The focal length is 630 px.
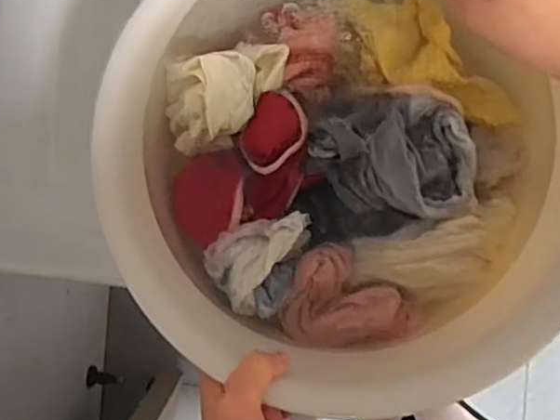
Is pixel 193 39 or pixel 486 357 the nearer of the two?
pixel 486 357

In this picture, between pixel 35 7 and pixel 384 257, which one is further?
pixel 35 7

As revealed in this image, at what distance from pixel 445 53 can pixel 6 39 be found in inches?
16.75

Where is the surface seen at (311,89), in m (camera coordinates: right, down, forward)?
(0.025, -0.099, 0.520)

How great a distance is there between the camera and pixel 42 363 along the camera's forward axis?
1.021 metres

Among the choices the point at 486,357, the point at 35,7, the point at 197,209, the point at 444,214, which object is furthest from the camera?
the point at 35,7

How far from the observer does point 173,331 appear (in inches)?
17.24

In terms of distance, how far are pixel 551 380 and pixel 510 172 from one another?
97.7 centimetres

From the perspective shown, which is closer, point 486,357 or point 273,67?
point 486,357

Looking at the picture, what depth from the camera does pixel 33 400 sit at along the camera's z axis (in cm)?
100.3

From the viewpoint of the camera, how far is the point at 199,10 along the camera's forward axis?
0.514 meters

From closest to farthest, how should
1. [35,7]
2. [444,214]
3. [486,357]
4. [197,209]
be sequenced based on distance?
[486,357] < [444,214] < [197,209] < [35,7]

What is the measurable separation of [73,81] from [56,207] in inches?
5.38

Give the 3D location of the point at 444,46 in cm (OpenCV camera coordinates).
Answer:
(12.5, -12.7, 50.2)

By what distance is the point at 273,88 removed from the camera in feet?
1.684

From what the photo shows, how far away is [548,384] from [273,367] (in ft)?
3.635

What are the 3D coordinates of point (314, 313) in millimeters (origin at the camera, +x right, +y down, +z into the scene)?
(26, 83, 527)

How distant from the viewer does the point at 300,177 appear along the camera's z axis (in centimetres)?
51.7

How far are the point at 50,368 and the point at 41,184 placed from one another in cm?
53.2

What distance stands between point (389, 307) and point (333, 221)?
7.8 cm

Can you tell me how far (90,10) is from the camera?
62.5 centimetres

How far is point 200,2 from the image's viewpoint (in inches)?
20.05

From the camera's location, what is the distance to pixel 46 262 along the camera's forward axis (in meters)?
0.646
